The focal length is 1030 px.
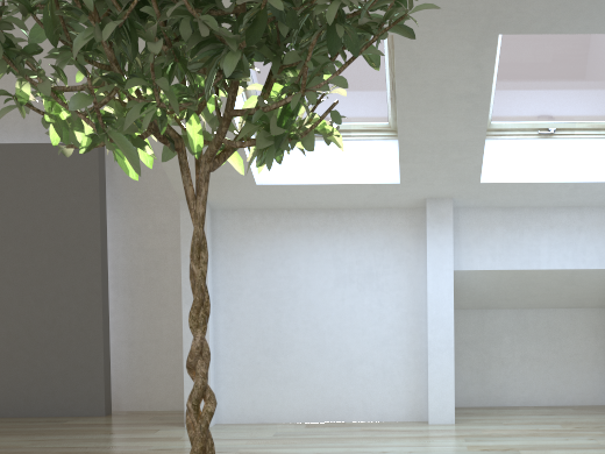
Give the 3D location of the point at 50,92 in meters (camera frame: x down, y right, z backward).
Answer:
(-0.21, -0.39, -1.73)

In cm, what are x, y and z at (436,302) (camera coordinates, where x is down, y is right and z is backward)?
(56, 101, -775)

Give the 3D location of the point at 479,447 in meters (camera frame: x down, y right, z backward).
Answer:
(1.44, 1.15, -6.59)

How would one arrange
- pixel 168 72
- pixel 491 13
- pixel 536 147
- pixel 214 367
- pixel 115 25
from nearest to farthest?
pixel 115 25
pixel 168 72
pixel 491 13
pixel 536 147
pixel 214 367

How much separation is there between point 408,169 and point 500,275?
1.25 meters

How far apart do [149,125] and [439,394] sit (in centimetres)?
617

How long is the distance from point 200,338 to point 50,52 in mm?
608

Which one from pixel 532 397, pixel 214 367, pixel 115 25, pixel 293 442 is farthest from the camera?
pixel 532 397

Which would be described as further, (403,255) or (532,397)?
(532,397)

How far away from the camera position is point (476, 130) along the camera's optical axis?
22.5 feet

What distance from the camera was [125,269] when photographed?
906cm

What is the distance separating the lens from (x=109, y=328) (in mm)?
9047

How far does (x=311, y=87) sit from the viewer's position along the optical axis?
1782mm

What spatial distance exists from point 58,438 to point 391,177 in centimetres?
303

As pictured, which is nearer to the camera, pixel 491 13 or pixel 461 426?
pixel 491 13

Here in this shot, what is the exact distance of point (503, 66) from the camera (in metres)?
6.85

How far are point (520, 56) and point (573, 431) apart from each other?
265 cm

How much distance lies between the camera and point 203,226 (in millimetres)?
1917

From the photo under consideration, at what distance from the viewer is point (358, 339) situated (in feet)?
26.2

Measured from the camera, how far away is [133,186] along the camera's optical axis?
9.09 metres

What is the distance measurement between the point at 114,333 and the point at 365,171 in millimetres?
2821

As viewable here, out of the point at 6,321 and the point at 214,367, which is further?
the point at 6,321

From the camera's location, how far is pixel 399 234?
26.2ft
